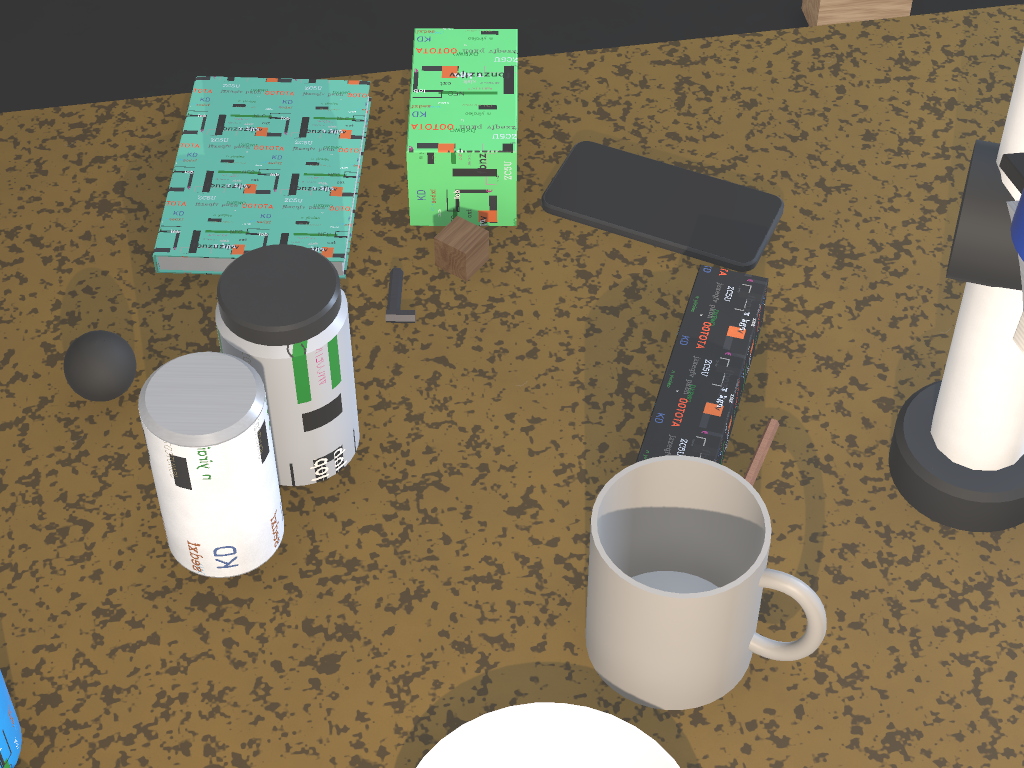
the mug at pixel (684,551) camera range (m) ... 1.07
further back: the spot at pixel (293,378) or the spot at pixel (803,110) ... spot at pixel (803,110)
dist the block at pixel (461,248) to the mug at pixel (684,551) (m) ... 0.27
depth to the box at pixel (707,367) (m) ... 1.13
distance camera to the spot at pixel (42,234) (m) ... 1.27
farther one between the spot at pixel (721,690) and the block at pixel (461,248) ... block at pixel (461,248)
